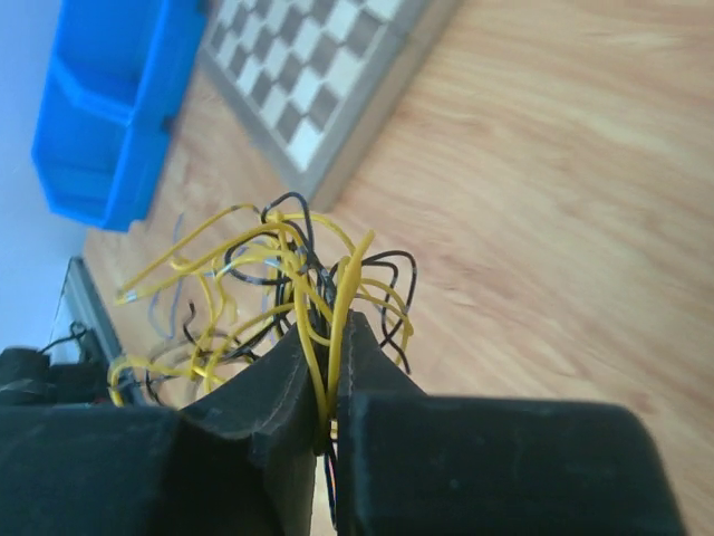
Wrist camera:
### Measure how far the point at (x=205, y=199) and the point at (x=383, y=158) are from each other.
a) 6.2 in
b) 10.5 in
b)

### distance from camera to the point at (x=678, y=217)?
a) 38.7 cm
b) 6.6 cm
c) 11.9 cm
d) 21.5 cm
d)

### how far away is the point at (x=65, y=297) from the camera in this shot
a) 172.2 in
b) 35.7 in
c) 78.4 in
b)

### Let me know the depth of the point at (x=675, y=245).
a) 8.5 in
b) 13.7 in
a)

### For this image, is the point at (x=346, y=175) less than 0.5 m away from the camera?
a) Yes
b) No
a)

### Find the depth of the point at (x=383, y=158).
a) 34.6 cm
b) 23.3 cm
a)

